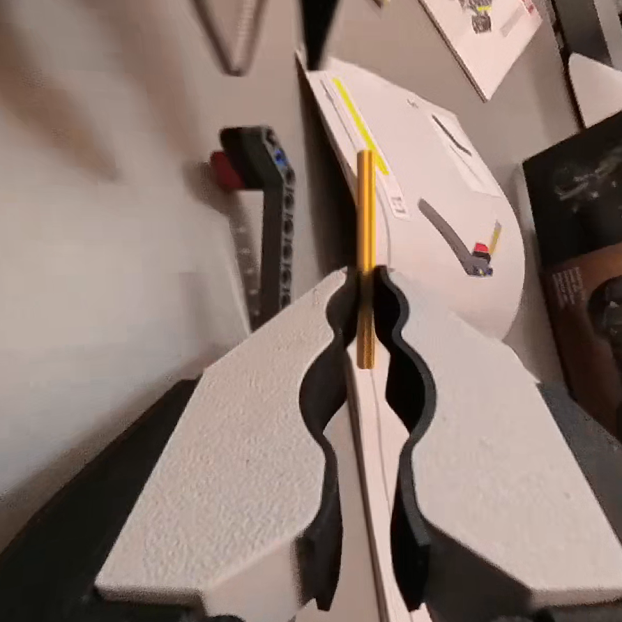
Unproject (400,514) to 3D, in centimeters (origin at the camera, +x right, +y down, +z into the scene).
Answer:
(1.3, 2.8, 7.5)

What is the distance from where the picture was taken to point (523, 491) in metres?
0.07

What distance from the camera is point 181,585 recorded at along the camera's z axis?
0.07m

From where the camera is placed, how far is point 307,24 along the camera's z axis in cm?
15.9

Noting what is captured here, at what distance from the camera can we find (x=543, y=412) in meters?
0.08

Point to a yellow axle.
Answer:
(366, 227)

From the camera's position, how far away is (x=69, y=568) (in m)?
0.07

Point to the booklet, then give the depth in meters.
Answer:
(422, 206), 0.220 meters

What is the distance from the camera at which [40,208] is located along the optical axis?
157 millimetres

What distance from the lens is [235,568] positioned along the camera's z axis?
0.217 ft

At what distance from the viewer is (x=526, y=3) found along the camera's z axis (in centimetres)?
38.0
